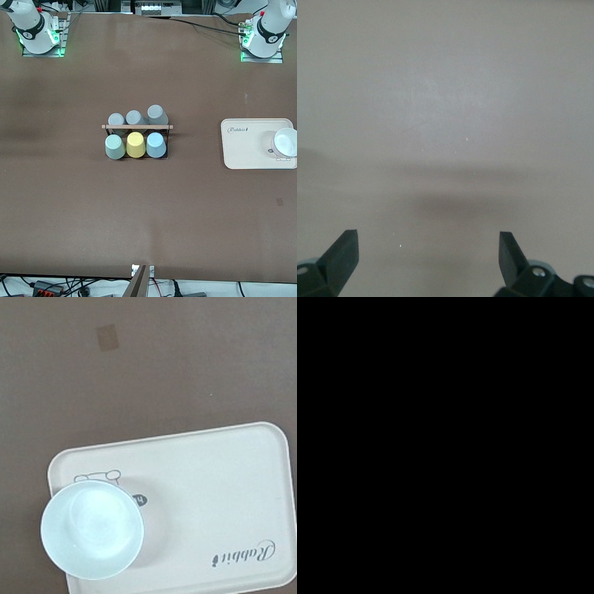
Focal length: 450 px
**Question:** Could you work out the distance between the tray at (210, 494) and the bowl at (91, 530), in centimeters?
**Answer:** 15.9 cm

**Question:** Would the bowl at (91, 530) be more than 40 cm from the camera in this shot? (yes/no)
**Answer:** yes

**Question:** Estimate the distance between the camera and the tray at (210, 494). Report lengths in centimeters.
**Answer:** 57.8 cm

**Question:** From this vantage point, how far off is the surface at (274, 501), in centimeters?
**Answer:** 57.5 cm

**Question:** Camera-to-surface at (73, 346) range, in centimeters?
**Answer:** 57.5 cm

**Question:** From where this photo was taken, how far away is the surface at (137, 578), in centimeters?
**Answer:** 58.8 cm

